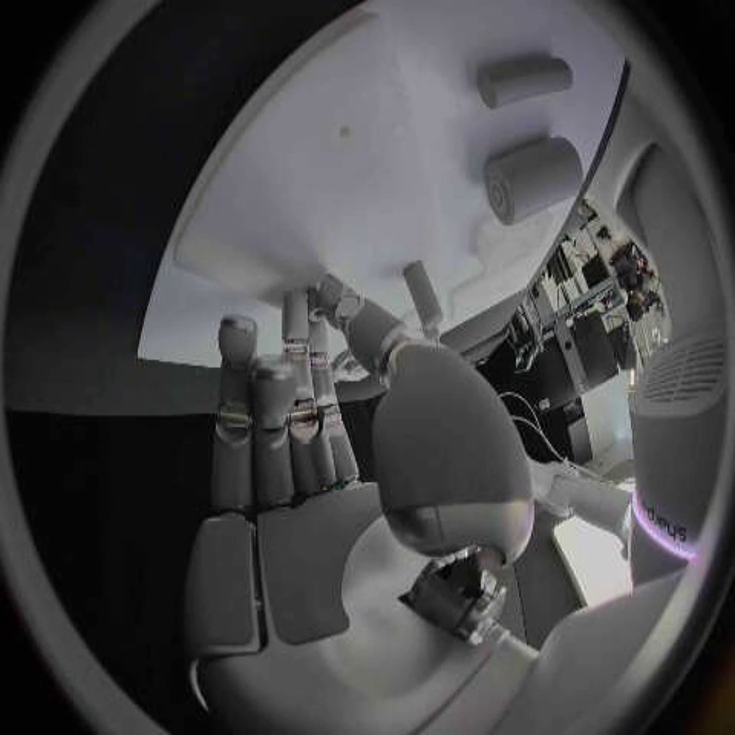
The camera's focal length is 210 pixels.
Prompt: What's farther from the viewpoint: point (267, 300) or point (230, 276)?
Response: point (267, 300)

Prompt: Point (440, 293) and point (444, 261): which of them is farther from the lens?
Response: point (440, 293)

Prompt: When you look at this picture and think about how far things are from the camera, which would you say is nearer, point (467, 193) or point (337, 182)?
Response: point (337, 182)

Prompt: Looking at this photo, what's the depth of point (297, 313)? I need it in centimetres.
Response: 11.7

